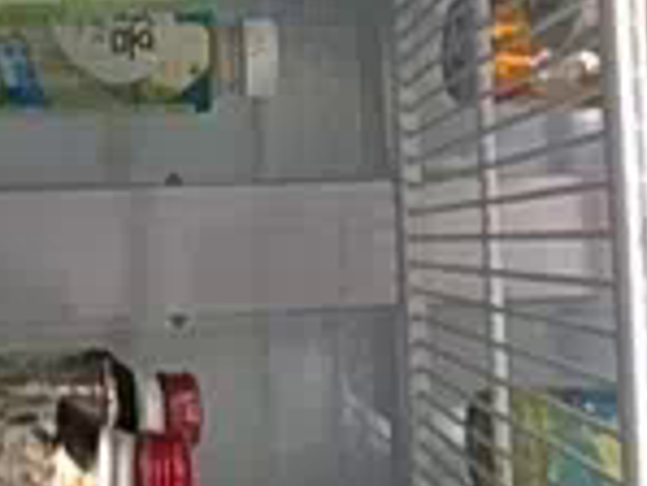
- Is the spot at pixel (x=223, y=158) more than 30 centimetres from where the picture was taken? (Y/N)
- Y
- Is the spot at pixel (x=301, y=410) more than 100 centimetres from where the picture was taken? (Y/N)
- N
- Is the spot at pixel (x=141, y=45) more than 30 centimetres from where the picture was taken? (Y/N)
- Y
